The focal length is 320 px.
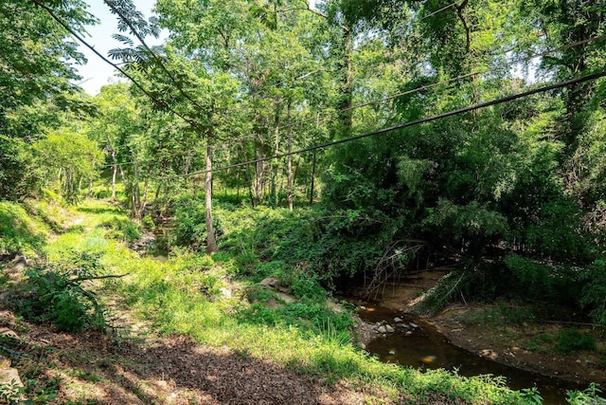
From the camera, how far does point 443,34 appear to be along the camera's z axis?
30.7 feet

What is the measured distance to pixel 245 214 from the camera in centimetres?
1652

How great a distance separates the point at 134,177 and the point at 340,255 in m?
16.7

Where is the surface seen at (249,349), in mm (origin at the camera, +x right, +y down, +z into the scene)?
(-880, 2413, 5285)

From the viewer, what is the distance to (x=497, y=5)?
951cm

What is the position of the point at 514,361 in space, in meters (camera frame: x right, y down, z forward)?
(4.45, 3.34, 6.75)

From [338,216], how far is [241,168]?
42.4 ft

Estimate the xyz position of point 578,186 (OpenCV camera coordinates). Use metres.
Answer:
(6.52, -0.38, 7.62)

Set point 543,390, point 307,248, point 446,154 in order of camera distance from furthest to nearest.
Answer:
1. point 307,248
2. point 446,154
3. point 543,390

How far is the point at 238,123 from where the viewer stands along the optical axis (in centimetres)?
1200

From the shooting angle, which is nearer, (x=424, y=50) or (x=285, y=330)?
(x=285, y=330)

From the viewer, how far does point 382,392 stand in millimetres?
4445

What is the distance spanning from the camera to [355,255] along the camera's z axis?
9.98 metres

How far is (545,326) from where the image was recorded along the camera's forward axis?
7516 mm

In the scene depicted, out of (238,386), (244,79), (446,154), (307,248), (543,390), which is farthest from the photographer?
(244,79)

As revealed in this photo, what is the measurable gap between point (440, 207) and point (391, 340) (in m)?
3.60

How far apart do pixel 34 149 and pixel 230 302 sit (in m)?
14.2

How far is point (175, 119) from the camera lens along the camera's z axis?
38.7ft

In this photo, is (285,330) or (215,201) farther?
(215,201)

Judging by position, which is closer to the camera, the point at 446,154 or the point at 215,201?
the point at 446,154

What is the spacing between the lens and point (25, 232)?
34.4 feet

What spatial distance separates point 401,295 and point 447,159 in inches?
173

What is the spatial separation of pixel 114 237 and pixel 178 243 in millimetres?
2869
